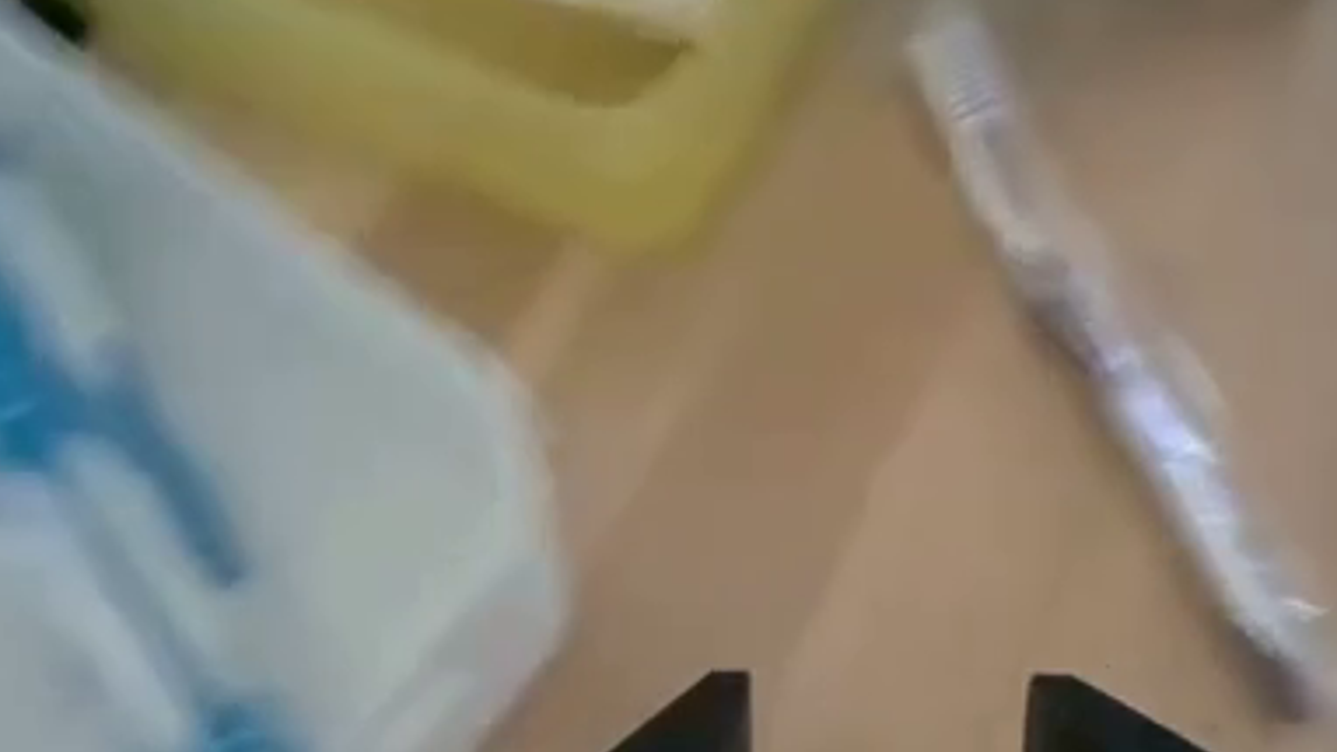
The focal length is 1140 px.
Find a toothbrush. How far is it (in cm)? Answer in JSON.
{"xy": [1030, 218], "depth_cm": 27.0}
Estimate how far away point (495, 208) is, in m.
0.278
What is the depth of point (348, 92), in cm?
24.6
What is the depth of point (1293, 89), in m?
0.286
